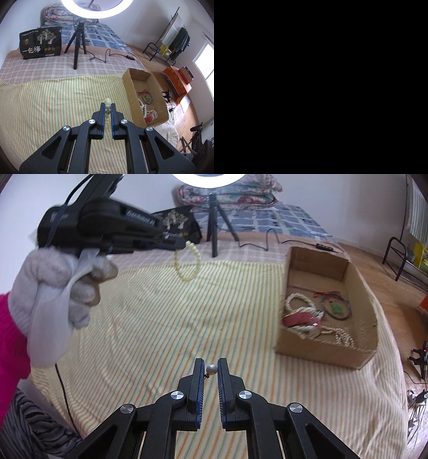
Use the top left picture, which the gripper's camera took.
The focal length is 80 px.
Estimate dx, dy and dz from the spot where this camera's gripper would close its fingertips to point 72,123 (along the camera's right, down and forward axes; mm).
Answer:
(-100, 76, 70)

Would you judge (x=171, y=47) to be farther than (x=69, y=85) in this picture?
Yes

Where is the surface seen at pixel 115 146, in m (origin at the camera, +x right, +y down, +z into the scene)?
(0.024, 0.189, 0.198)

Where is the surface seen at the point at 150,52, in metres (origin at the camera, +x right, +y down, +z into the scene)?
(1.256, -0.934, 2.035)

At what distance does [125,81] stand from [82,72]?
18.7 cm

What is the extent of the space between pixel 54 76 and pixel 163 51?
229.5cm

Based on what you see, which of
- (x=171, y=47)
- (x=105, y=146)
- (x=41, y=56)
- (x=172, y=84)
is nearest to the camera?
(x=105, y=146)

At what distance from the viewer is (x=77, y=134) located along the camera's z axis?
2.48 inches

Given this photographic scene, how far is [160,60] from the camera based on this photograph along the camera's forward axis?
2.107 m

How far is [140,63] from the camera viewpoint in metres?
0.559

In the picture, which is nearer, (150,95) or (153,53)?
(150,95)

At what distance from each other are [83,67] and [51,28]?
24.5cm

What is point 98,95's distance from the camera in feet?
0.954

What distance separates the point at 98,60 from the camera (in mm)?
413

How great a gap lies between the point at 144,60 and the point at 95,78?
1544 mm

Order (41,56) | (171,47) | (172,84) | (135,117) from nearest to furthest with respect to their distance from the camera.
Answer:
(135,117) < (41,56) < (172,84) < (171,47)

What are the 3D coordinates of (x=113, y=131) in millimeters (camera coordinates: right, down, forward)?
(6, 45, 70)

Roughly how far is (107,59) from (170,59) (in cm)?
242.9

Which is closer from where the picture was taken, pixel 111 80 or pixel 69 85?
pixel 69 85

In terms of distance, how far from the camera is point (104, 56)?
0.461 metres

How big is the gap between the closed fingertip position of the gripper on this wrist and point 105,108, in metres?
0.018

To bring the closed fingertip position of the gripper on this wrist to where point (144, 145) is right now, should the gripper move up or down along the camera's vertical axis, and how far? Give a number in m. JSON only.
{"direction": "down", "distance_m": 0.020}

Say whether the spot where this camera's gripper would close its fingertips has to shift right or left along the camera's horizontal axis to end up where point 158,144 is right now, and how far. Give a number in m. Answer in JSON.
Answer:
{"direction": "right", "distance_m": 0.045}

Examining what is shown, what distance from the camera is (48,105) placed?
0.654ft

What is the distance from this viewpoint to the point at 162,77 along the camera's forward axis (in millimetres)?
1432

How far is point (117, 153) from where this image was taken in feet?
0.605

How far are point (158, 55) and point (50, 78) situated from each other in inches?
105.38
